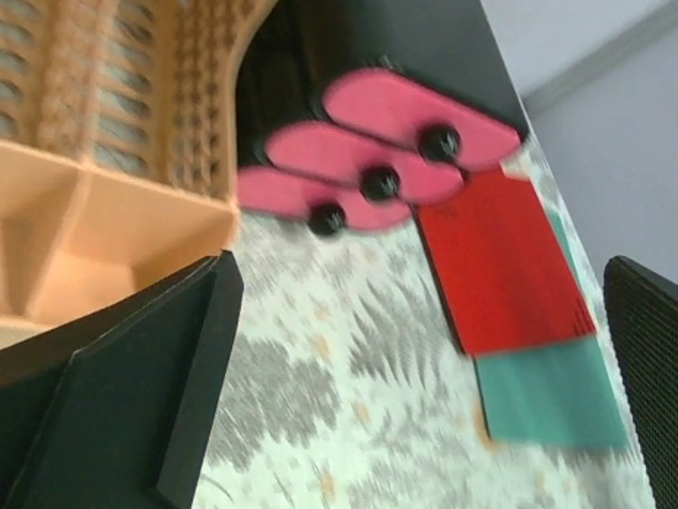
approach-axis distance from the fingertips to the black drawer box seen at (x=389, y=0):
26.4 cm.
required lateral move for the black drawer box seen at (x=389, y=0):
Left.
